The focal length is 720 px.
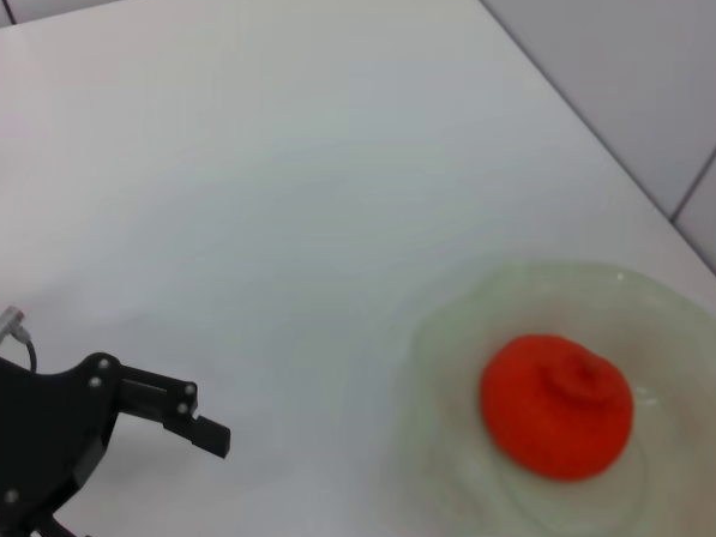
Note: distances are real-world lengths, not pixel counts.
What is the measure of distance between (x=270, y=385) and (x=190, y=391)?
0.135 metres

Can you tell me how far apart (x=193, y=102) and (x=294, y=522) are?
1.154 ft

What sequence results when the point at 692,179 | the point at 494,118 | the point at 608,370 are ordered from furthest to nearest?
the point at 494,118 → the point at 692,179 → the point at 608,370

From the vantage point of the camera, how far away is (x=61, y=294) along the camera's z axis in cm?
49.4

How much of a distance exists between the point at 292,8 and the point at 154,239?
0.279 m

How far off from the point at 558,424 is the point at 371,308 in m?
0.150

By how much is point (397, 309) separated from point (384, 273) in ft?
0.102

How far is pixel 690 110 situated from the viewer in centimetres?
49.9

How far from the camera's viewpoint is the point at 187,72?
620 mm

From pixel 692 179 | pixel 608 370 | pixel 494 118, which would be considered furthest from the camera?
pixel 494 118

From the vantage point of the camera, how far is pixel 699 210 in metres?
0.525

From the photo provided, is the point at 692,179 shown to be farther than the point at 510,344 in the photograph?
Yes

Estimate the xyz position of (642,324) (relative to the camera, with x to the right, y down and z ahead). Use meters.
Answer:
(0.177, 0.035, 0.456)

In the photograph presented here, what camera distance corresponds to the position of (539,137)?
597mm

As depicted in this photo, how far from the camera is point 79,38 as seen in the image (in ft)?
2.093

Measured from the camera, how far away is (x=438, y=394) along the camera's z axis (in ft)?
1.407

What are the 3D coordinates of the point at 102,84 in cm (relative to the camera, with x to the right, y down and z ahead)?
(-21.1, -15.2, 60.7)

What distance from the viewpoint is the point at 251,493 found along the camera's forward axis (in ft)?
1.392

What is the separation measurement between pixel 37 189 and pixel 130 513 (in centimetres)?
25.9

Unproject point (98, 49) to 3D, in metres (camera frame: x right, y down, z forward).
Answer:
(-0.222, -0.188, 0.631)

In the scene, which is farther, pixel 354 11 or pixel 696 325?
pixel 354 11

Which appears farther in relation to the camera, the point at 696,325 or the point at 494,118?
the point at 494,118

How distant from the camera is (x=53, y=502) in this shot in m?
0.291
